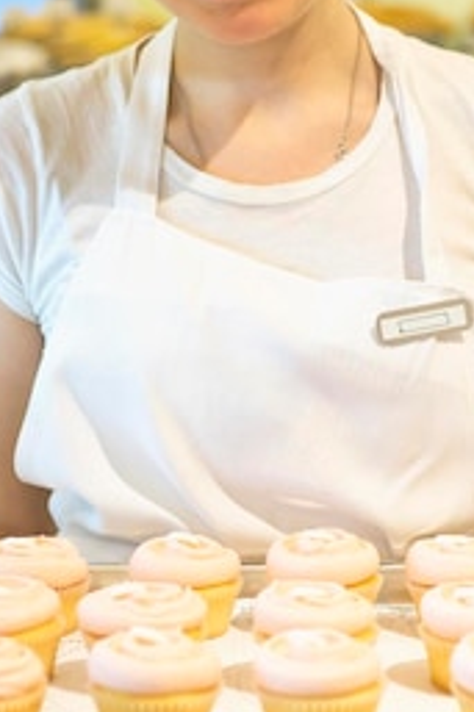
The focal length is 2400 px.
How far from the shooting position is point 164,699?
1424mm

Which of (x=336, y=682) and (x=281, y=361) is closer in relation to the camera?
(x=336, y=682)

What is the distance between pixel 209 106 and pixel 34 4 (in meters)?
6.61

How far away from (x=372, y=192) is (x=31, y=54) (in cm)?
193

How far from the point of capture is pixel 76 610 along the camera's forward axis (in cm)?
158

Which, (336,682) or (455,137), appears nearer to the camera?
(336,682)

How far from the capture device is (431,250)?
1.72 meters

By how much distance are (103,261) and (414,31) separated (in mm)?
2309

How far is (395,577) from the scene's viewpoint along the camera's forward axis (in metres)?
1.67

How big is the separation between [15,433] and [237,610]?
0.85 feet

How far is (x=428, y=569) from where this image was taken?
5.23 feet

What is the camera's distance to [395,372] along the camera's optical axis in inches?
66.6

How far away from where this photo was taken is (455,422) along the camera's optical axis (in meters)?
1.71

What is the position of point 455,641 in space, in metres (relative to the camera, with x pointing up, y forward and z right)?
(-0.18, 1.49, 0.14)

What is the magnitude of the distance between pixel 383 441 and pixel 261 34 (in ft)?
0.99

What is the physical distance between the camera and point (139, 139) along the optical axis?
1.76 meters

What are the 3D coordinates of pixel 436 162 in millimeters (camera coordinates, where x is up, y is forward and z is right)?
(142, 1744, 146)

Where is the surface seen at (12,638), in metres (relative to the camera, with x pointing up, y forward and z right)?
(-0.17, 1.49, -0.14)

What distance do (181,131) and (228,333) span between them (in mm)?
182

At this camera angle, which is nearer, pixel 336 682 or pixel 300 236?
pixel 336 682

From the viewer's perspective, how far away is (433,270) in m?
1.72
